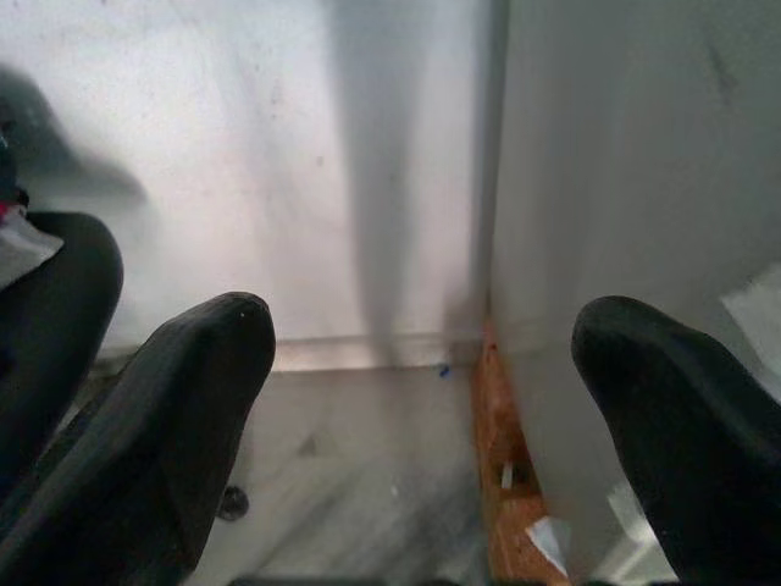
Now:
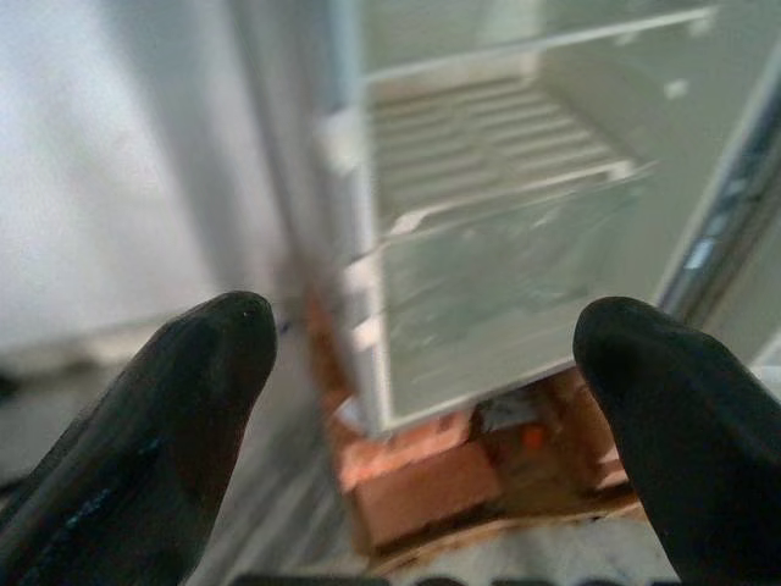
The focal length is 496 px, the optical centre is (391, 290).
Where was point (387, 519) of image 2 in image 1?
out of view
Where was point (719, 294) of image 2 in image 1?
out of view
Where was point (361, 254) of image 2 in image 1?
hidden
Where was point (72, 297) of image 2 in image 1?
hidden
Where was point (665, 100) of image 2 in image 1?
out of view
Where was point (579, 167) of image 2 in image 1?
out of view
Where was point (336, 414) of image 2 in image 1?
[523, 533]
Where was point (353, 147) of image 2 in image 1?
out of view
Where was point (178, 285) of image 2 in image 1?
[341, 312]
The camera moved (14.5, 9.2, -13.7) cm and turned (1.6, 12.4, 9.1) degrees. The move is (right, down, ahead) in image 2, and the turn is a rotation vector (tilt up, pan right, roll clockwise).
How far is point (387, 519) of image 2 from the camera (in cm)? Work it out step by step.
In image 1: out of view, so can't triangulate
Depth by eye ~ 70.8 cm
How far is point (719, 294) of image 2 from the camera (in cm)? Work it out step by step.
In image 1: out of view, so can't triangulate
Depth by eye ~ 57.0 cm
